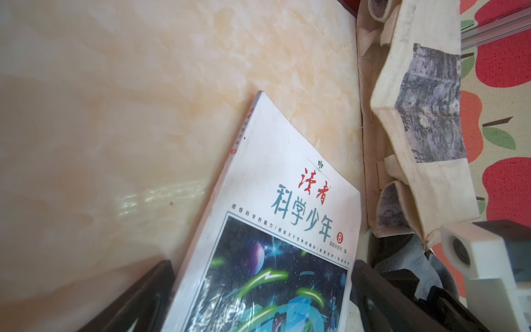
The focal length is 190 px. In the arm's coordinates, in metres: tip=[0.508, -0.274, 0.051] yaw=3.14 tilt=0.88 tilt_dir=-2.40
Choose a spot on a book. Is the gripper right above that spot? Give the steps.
Book: at (273, 224)
Spot straight below the gripper: (230, 250)
Offset right in the picture ≈ 0.037 m
Offset up in the picture ≈ 0.010 m
Picture right, in the arm's axes = (cos(yaw), sin(yaw)) = (cos(3.14), sin(3.14)) = (-1.000, 0.002)
Picture up, in the arm's axes = (-sin(yaw), cos(yaw)) = (-0.002, -1.000)
Move = offset right · picture right + offset up · picture up = 0.037 · (-1.000, 0.002) + 0.010 · (-0.002, -1.000) = (-0.037, -0.010) m
Goal = tip + move = (0.508, -0.274) + (-0.037, -0.010) = (0.471, -0.284) m
Length of the move = √((-0.037)² + (-0.010)²) = 0.038 m
Lined up (within 0.02 m)? 0.038 ≥ 0.02, so no
